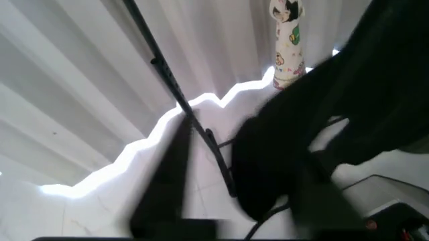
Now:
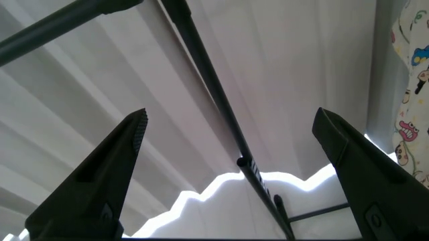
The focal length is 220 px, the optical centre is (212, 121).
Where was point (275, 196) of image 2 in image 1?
[207, 129]
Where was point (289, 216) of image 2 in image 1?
[218, 143]
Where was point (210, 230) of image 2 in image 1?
hidden
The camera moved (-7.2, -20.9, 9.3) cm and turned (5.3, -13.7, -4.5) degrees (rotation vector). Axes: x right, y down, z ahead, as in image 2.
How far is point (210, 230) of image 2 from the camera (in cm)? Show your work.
In image 1: hidden, so can't triangulate
Estimated depth ≈ 109.3 cm
